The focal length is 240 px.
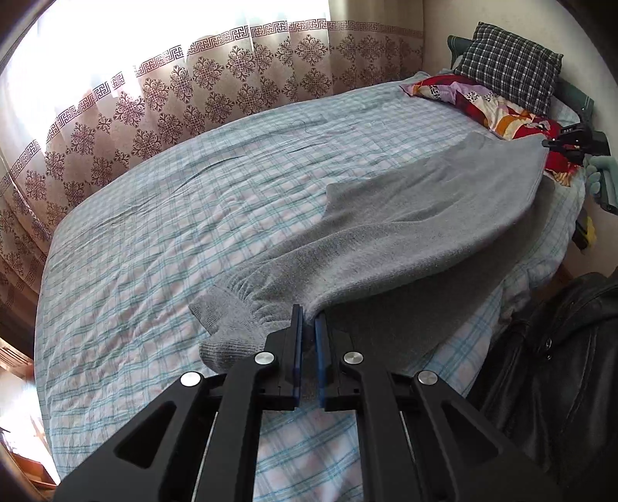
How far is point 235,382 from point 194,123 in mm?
910

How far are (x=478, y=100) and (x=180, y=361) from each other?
95.0cm

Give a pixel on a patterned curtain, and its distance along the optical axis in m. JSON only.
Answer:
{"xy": [193, 89], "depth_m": 0.626}

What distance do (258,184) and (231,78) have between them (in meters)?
0.605

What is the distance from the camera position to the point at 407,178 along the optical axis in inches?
14.83

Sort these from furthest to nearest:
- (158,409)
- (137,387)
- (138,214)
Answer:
(138,214) → (137,387) → (158,409)

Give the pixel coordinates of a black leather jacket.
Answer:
(560, 359)

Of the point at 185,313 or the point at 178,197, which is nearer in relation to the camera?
the point at 185,313

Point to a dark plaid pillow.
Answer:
(510, 66)

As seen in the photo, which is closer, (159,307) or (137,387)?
(137,387)

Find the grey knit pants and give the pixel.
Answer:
(425, 209)

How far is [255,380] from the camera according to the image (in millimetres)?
67

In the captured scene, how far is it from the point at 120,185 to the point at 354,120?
66.6cm

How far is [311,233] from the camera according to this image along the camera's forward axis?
322 millimetres

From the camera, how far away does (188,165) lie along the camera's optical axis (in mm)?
488

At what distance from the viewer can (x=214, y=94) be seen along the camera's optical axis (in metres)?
0.721

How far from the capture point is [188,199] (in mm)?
430

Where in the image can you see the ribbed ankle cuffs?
(228,332)

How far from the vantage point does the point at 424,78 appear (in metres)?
0.733

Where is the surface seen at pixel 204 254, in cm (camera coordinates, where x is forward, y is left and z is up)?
(33.5, 15.1, -0.1)

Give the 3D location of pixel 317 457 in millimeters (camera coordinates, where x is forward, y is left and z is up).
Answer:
(151, -10, -178)

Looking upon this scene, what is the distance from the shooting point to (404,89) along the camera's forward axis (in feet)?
2.154

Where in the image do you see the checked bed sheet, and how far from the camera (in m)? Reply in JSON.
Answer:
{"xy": [154, 232], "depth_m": 0.378}
